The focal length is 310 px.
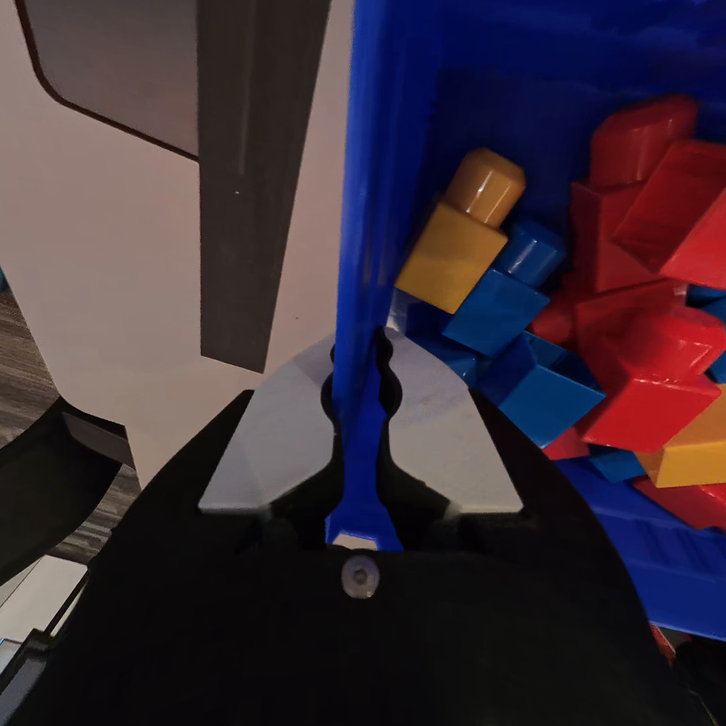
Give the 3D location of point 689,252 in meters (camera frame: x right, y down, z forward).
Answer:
(0.097, -0.033, 0.093)

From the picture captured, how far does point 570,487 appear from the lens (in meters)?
0.067

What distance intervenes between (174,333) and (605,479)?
0.301 m

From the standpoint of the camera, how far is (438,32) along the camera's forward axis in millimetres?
95

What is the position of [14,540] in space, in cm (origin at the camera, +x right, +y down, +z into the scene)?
(-75.7, 38.4, 67.6)

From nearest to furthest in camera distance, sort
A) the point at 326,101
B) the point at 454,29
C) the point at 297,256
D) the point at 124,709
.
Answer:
the point at 124,709, the point at 454,29, the point at 326,101, the point at 297,256

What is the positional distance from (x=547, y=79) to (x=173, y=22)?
0.142 meters

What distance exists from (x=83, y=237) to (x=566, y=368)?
27.3 centimetres

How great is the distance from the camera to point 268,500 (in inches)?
2.51

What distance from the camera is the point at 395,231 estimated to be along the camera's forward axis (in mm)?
113

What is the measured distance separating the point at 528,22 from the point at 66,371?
1.213 ft

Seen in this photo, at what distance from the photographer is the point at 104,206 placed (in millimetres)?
169

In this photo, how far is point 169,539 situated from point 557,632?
65mm

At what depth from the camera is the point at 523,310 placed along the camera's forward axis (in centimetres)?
13.2

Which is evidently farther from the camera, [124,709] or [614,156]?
[614,156]

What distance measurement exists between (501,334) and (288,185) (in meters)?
0.123

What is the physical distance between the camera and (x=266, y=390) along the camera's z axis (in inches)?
3.66

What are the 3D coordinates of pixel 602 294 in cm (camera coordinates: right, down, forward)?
(9.5, -2.8, 12.4)

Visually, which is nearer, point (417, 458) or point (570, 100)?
point (417, 458)

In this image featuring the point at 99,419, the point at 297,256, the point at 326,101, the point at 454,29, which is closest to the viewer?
the point at 454,29

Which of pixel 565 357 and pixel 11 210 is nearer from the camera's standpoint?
pixel 565 357

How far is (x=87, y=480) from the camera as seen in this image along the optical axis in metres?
0.769

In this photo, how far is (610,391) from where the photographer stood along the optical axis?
122mm
